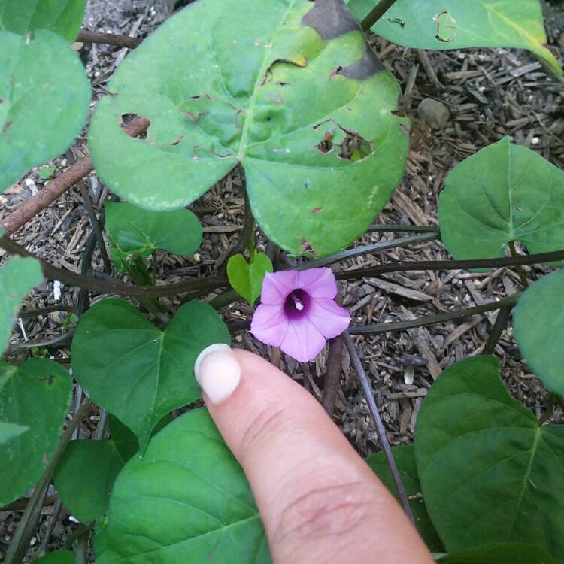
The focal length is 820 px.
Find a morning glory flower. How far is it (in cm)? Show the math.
Location: (299, 312)
Edge pixels: (259, 339), (336, 286)
Span in the image = sqrt((336 - 259)^2 + (339 - 286)^2) = 93 px
Actual span ≈ 2.3 cm
Distance = focal length * actual span / span in the image = 820 * 2.3 / 93 = 20.3 cm
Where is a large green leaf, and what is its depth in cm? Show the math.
Location: (143, 360)
Edge pixels: (77, 378), (228, 335)
Span in the image = sqrt((228 - 77)^2 + (378 - 335)^2) = 157 px
Actual span ≈ 3.8 cm
Distance = focal length * actual span / span in the image = 820 * 3.8 / 157 = 19.8 cm
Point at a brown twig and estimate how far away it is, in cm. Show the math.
Location: (377, 423)
Edge pixels: (346, 331), (412, 522)
Span in the image = sqrt((412 - 346)^2 + (522 - 331)^2) = 202 px
Actual span ≈ 4.9 cm
Distance = focal length * actual span / span in the image = 820 * 4.9 / 202 = 19.9 cm
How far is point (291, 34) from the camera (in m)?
0.174
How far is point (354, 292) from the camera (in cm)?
25.5
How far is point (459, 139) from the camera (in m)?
0.276
